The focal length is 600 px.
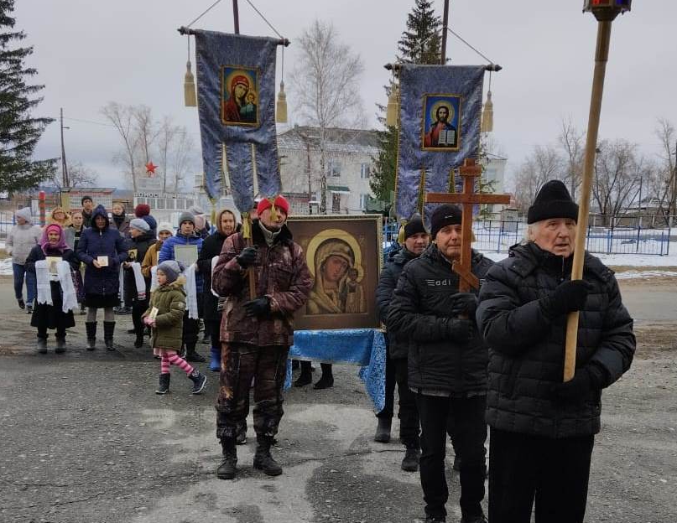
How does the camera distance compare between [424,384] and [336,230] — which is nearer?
[424,384]

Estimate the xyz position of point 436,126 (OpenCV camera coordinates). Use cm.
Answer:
(124, -170, 749)

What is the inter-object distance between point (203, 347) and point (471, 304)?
6.05 m

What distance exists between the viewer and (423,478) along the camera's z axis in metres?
3.54

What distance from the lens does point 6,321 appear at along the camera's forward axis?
33.0 feet

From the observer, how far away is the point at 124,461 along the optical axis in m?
4.57

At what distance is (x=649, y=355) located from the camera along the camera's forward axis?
27.4 feet

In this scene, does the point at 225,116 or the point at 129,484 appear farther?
the point at 225,116

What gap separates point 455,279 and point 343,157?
53.0 metres

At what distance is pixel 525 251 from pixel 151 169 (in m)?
52.4

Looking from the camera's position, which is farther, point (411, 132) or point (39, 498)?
point (411, 132)

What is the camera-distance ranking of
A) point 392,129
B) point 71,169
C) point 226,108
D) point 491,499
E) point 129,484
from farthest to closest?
point 71,169 > point 392,129 > point 226,108 > point 129,484 > point 491,499

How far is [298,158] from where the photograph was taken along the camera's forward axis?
47.4 metres

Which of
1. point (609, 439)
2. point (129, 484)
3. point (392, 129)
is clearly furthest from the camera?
point (392, 129)

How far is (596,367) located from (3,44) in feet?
134

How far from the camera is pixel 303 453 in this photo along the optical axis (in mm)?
4881

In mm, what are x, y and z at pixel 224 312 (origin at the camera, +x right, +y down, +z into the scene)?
(-849, 377, 4464)

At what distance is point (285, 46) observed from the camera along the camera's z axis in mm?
6979

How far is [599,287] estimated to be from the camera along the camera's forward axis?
2566mm

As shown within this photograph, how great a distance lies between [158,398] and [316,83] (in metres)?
31.2

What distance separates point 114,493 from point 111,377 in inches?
121

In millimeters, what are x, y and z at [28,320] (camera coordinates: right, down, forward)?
(-5261, 1001, 10226)

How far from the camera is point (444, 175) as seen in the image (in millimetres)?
7476
